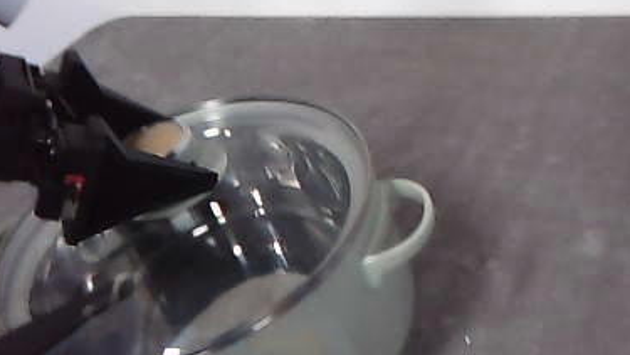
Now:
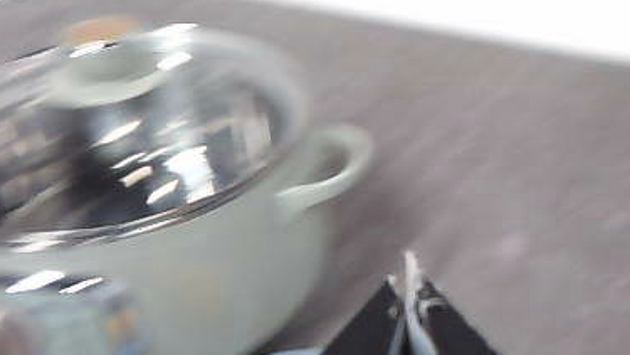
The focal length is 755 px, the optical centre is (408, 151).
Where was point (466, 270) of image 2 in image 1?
[551, 278]
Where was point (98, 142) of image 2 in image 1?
[172, 222]
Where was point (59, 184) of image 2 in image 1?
[144, 270]
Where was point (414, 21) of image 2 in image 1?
[442, 11]
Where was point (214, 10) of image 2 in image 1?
[243, 40]
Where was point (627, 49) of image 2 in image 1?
out of view
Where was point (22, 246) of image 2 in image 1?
out of view
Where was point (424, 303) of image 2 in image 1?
on the gripper
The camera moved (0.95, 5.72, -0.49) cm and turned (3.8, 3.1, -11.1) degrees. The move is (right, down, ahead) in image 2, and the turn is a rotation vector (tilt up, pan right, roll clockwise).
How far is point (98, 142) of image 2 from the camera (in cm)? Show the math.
Match in image 1: (172, 222)
Lens distortion: small
Without the rotation = (172, 222) rotated by (-3.8, -3.1, 11.1) degrees = (110, 222)
Parallax in y = 222 − 142 = 80 px
Pixels from centre = 222 − 151 = 71 px
Depth = (focal length × move down − pixels from centre × move ahead) ÷ parallax = (755 × 5.72 − 71 × (-0.49)) ÷ 80 = (4318.6 − (-34.79)) ÷ 80 = 4353.39 ÷ 80 = 54.4 cm
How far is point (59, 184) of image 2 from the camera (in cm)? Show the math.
Match in image 1: (144, 270)
Lens distortion: small
Without the rotation = (144, 270) rotated by (-3.8, -3.1, 11.1) degrees = (71, 266)
Parallax in y = 266 − 184 = 82 px
Pixels from centre = 266 − 151 = 115 px
Depth = (focal length × move down − pixels from centre × move ahead) ÷ parallax = (755 × 5.72 − 115 × (-0.49)) ÷ 82 = (4318.6 − (-56.35)) ÷ 82 = 4374.95 ÷ 82 = 53.4 cm
